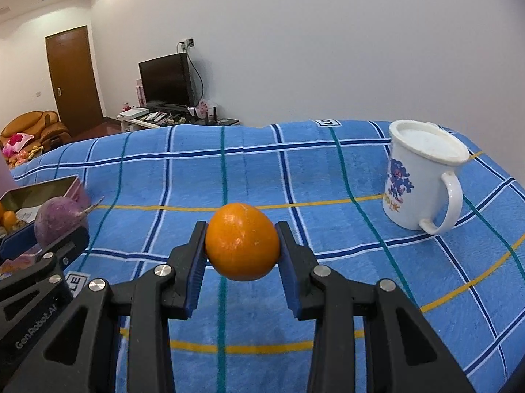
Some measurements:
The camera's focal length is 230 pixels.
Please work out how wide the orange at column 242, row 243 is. 3.5 cm.
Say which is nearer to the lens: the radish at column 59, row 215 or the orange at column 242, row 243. The orange.
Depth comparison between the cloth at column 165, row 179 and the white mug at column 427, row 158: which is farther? The cloth.
